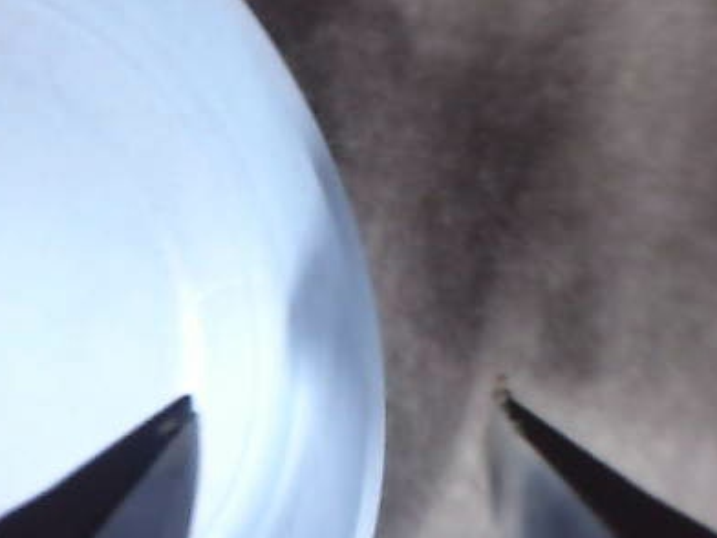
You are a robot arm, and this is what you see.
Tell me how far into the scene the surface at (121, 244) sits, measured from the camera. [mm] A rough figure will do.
161
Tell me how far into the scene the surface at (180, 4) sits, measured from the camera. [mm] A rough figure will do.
142
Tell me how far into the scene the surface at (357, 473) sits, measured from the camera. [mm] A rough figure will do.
140
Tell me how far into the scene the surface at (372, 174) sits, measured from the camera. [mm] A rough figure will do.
145
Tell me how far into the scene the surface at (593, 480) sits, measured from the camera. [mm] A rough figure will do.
102
